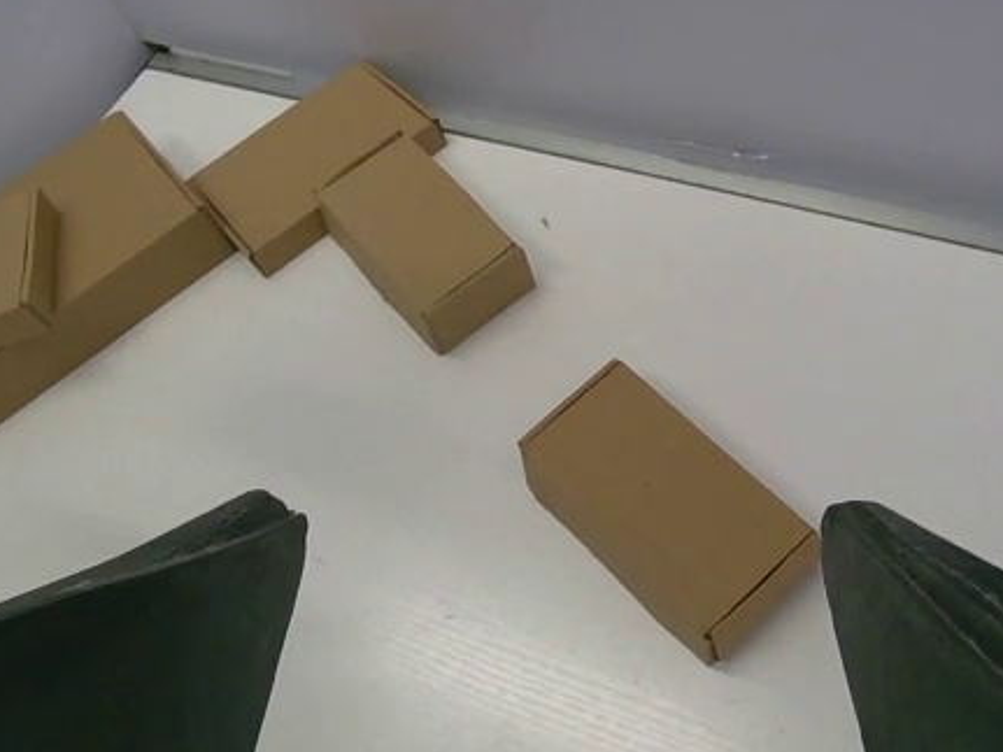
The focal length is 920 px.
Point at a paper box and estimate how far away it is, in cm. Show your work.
Location: (429, 247)
Edges: (377, 287), (469, 198)
Size in the image = √((469 - 377)² + (287 - 198)²) = 128 px
True size ≈ 10.1 cm
Depth = focal length × true size / size in the image = 920 × 10.1 / 128 = 72.6 cm
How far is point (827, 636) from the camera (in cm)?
55.8
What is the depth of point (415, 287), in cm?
68.7
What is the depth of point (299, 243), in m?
0.787
